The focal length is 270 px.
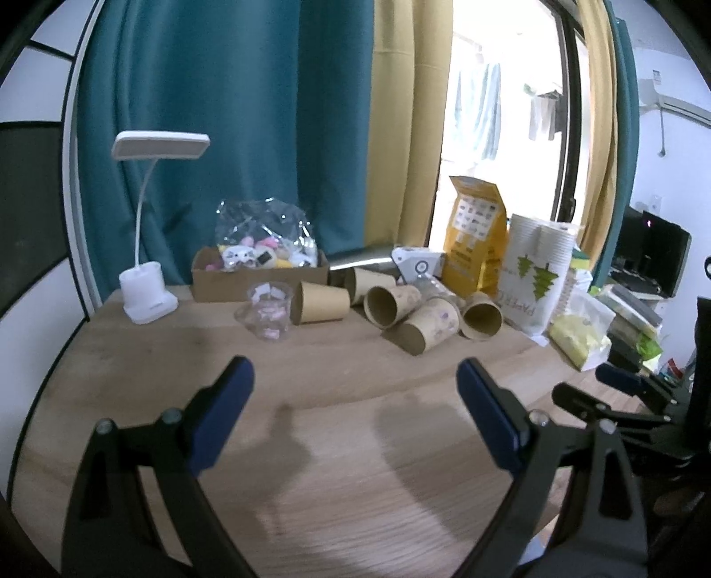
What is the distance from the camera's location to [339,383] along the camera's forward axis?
329 millimetres

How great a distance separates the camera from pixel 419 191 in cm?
55.1

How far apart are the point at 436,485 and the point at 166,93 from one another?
71.2 cm

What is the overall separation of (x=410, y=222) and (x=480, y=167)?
1.202 metres

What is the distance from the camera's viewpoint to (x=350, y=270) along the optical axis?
1.657ft

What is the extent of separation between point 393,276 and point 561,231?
1.141ft

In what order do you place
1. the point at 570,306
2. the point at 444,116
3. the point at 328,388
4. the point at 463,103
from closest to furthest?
1. the point at 328,388
2. the point at 570,306
3. the point at 444,116
4. the point at 463,103

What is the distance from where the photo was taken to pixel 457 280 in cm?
58.7

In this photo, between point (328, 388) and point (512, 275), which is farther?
point (512, 275)

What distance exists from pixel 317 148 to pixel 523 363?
1.766 ft

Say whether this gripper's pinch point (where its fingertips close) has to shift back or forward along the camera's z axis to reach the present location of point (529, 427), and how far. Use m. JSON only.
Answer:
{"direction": "back", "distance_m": 0.066}

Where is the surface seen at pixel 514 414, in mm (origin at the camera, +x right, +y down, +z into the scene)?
(53, 41, 71)

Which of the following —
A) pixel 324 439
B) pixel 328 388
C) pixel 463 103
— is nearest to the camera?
pixel 324 439

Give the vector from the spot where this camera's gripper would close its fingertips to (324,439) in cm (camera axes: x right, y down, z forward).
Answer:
(-2.9, 11.9, 12.0)

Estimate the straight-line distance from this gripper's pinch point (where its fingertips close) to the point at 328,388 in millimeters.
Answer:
210

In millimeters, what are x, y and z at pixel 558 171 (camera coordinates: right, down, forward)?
(986, -571, 939)

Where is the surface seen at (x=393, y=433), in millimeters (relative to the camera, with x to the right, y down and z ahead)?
(44, 155, 265)

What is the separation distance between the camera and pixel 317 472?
0.214m

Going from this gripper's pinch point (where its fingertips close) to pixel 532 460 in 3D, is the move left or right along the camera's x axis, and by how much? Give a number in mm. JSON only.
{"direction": "right", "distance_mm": 50}

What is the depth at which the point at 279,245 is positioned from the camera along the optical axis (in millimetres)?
504

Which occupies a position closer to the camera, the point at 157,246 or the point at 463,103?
the point at 157,246

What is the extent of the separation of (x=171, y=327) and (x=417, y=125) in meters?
0.591

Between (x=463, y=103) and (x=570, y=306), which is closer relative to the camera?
(x=570, y=306)

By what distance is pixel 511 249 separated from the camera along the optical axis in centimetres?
45.4

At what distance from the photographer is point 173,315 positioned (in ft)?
1.339

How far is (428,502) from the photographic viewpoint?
7.39 inches

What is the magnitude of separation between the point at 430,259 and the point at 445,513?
1.735 feet
